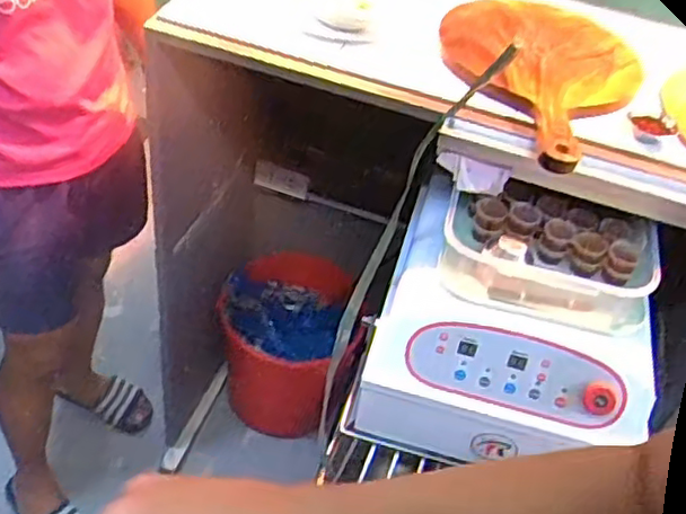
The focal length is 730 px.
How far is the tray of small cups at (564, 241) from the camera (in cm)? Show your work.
Opposite edges: (446, 215), (660, 269)
Real size ≈ 29.1 cm
Size in the image = √((660 - 446)² + (269 - 215)²) = 221 px
Distance = focal length · real size / size in the image = 730 · 29.1 / 221 = 96.1 cm
